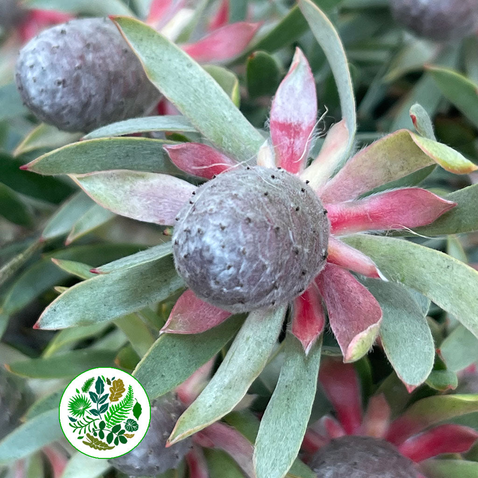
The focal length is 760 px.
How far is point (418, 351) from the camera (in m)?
0.103
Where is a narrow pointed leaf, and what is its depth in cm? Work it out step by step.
Pixel: (105, 157)
Edge pixels: (23, 167), (165, 154)
Apparent size = √((165 - 23)² + (167 - 154)²) = 143 px
True size ≈ 2.1 cm
Depth = focal length · true size / apparent size = 760 · 2.1 / 143 = 11.2 cm
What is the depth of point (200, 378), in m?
0.124
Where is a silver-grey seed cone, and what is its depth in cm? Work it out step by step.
Pixel: (251, 239)
Edge pixels: (177, 266), (324, 212)
Apparent size = √((324 - 177)² + (266 - 212)²) = 157 px
True size ≈ 2.0 cm
Depth = focal length · true size / apparent size = 760 · 2.0 / 157 = 9.7 cm
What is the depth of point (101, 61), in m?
0.128
